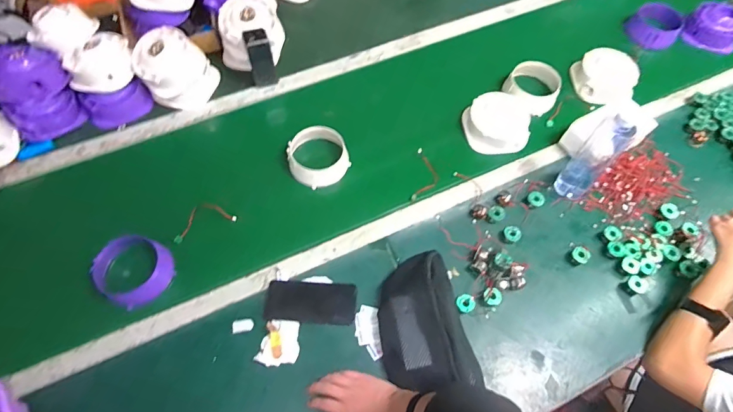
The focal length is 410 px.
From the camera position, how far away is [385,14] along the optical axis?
43.64 inches

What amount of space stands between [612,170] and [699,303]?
0.291 meters

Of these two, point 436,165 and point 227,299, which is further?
point 436,165

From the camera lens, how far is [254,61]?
2.942ft

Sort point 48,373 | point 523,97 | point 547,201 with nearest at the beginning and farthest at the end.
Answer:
point 48,373 → point 547,201 → point 523,97

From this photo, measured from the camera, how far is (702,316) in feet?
2.194

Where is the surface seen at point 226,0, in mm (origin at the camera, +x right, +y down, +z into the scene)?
(-311, -456, 907)

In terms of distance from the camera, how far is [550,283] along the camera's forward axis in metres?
0.753

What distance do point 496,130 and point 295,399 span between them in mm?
647

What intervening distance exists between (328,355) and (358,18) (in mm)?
873

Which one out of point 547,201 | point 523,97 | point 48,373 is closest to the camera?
point 48,373

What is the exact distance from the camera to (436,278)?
0.680 meters

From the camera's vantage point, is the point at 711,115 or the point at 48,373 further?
the point at 711,115

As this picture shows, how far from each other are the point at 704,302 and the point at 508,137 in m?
0.442

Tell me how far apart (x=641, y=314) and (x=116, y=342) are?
909 mm

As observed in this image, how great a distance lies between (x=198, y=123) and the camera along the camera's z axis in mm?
910

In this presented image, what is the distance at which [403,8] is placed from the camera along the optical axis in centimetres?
110.6

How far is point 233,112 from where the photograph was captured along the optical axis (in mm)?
922

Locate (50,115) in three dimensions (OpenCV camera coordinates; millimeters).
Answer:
(-650, -186, 840)

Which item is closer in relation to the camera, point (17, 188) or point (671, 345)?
point (671, 345)

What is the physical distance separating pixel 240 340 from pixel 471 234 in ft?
1.518

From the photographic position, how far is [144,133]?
0.884m

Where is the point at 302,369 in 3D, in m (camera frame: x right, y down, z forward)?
(-0.106, 0.272, 0.681)
